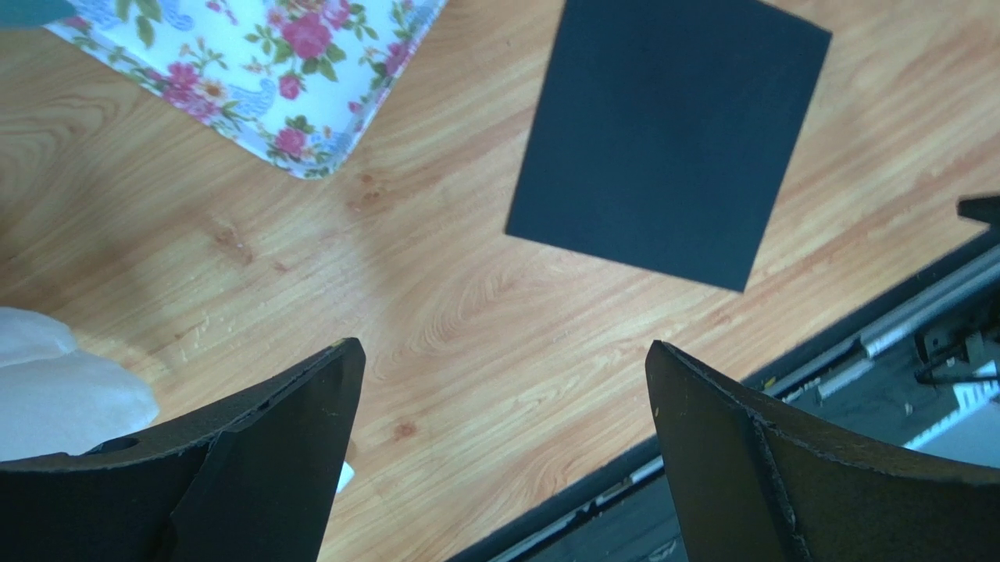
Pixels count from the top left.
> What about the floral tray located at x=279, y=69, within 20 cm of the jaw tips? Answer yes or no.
no
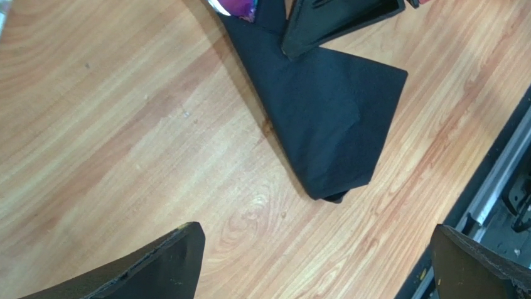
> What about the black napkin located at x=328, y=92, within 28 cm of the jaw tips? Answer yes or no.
yes
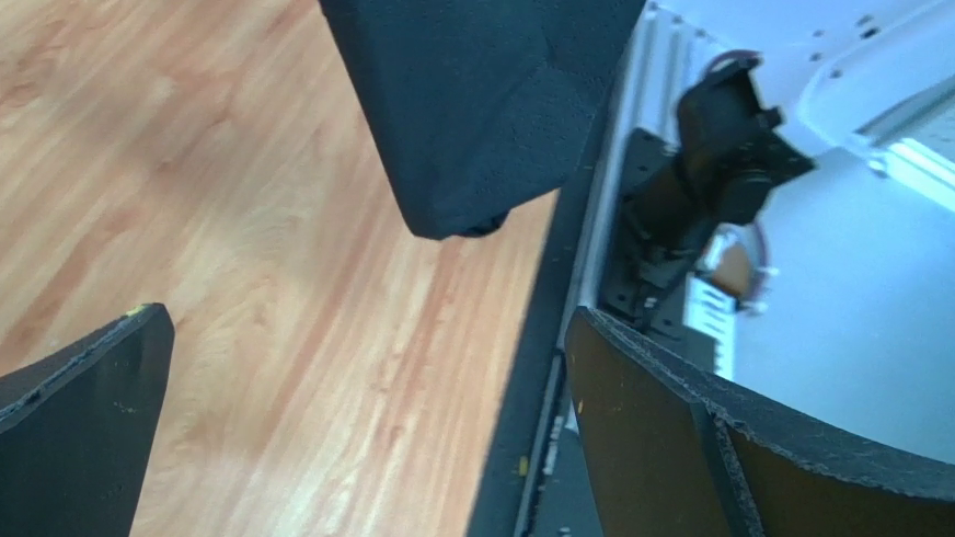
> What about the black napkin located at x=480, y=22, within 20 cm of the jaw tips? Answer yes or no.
yes
